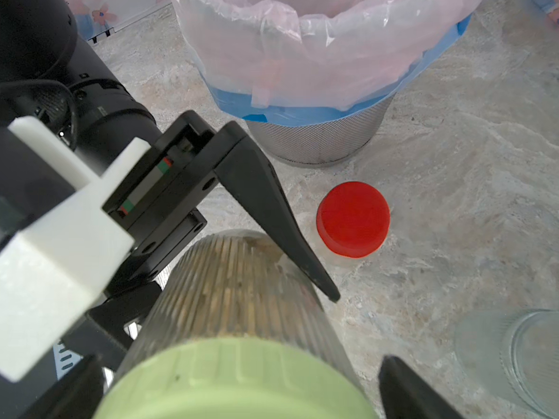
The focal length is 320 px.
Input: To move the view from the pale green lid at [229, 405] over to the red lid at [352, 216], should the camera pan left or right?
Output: Right
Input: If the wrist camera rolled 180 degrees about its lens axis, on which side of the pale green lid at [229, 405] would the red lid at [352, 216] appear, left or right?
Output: Left
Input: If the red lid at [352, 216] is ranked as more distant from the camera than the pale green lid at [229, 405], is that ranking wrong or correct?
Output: Correct
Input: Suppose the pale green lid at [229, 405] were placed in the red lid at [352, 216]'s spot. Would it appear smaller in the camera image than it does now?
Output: Yes
